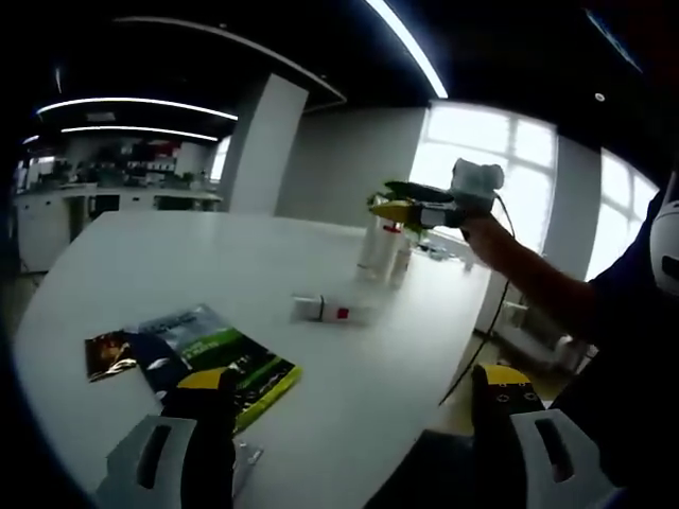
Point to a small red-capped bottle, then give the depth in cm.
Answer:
(399, 258), 49.7 cm

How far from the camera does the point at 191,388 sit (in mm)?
70

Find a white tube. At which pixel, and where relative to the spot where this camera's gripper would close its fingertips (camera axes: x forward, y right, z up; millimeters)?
[373, 246], offset (362, 57, 96)

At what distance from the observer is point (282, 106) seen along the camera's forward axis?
8.093 feet

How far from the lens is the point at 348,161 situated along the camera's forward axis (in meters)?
2.991

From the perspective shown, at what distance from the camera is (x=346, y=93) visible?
2718 mm

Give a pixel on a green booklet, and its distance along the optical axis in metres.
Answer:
(220, 357), 0.170 metres

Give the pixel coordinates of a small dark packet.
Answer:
[105, 355]

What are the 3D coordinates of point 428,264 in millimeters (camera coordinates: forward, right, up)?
(1004, 368, 14)

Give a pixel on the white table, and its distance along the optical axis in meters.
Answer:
[191,265], 0.338 meters

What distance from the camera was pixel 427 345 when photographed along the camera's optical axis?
0.296 meters

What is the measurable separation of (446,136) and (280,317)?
286.7cm

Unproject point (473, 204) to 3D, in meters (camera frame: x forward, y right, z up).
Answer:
(0.278, 0.178, 0.091)

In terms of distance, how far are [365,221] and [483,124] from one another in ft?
6.625

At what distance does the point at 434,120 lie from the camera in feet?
7.475

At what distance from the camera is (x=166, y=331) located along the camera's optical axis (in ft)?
0.554

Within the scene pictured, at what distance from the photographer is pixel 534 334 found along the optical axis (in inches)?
52.05

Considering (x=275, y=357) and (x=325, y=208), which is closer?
(x=275, y=357)

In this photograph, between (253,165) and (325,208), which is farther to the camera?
(325,208)

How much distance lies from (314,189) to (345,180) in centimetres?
57.7

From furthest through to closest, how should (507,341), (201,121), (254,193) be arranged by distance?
1. (201,121)
2. (254,193)
3. (507,341)

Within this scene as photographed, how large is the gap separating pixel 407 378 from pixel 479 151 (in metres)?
2.729
